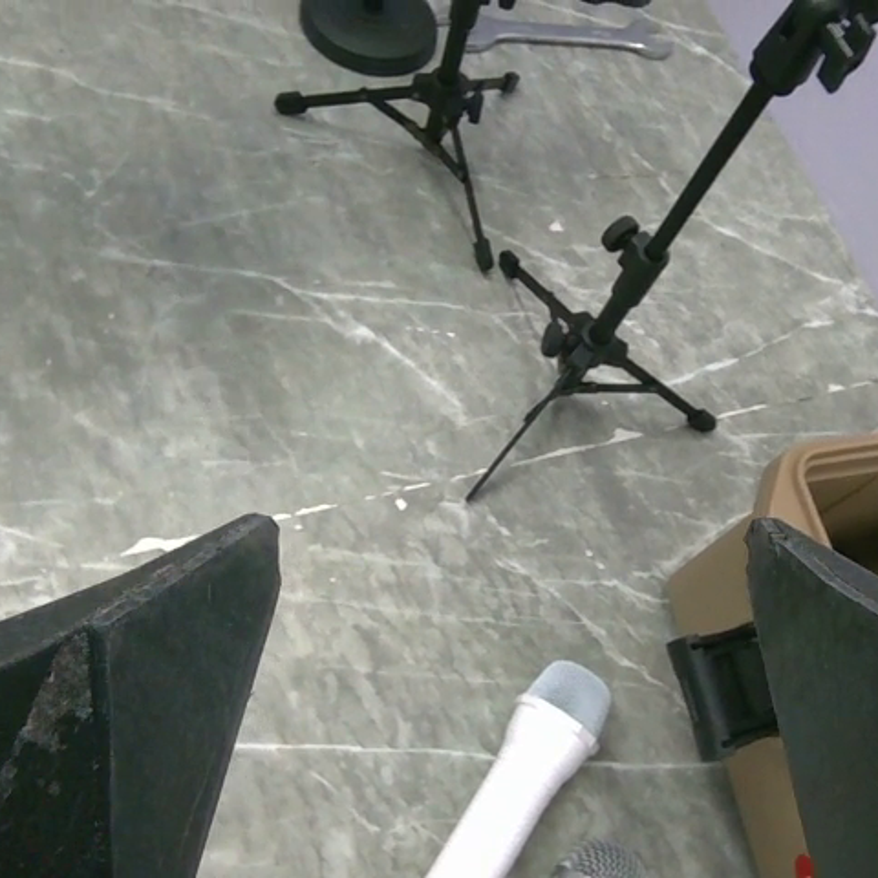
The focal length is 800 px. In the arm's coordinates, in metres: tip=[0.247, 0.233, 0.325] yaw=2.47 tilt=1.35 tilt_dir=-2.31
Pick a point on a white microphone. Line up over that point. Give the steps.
White microphone: pixel (566, 703)
Spot straight below the gripper: (356, 731)
Error right in the picture ≈ 0.102 m
Error up in the picture ≈ 0.012 m
Picture right, in the arm's axes = (cos(yaw), sin(yaw)) = (cos(2.47), sin(2.47)) = (-0.783, 0.622)
Picture up, in the arm's axes = (-sin(yaw), cos(yaw)) = (-0.622, -0.783)
Move = error right · picture right + error up · picture up = 0.102 · (-0.783, 0.622) + 0.012 · (-0.622, -0.783) = (-0.087, 0.054) m
New position = tip + move = (0.247, 0.233) + (-0.087, 0.054) = (0.160, 0.287) m
Distance to move = √((-0.087)² + 0.054²) = 0.102 m
Lined up already (within 0.02 m)? 0.102 ≥ 0.02, so no
